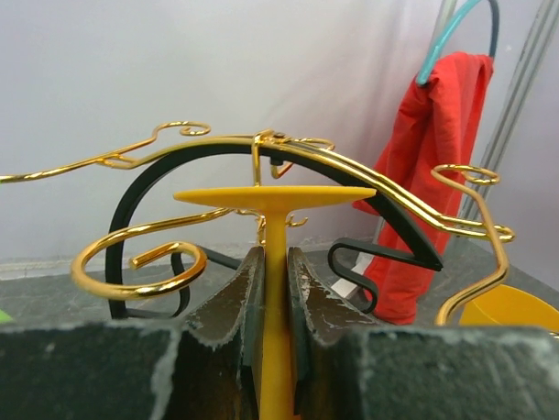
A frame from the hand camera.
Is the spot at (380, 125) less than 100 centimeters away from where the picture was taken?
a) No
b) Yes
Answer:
b
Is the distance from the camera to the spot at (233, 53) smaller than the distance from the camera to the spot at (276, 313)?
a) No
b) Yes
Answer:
a
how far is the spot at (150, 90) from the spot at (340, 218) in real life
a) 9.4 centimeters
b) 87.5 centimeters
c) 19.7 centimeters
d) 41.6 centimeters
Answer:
d
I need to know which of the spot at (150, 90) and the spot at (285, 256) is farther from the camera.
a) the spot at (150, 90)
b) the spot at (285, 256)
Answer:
a
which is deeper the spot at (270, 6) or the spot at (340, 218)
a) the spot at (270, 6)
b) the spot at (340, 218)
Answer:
b
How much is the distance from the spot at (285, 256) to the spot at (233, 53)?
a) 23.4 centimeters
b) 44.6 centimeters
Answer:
b
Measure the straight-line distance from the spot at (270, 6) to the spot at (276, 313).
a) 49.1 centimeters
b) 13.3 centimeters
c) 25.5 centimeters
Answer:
a
